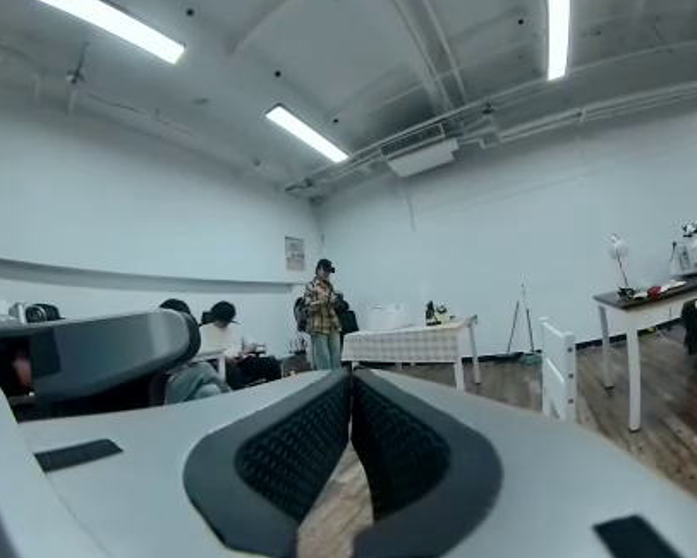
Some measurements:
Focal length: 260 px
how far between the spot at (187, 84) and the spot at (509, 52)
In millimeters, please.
They're about 3730 millimeters apart.

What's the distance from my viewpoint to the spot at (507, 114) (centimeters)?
The spot at (507, 114) sits about 278.4 centimeters away.

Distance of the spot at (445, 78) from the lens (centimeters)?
Looks like 247.1 centimeters.

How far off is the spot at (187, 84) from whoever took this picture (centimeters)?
The camera is 195.8 centimeters from the spot at (187, 84).

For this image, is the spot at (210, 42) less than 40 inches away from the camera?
No.

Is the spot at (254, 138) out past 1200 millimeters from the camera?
Yes.

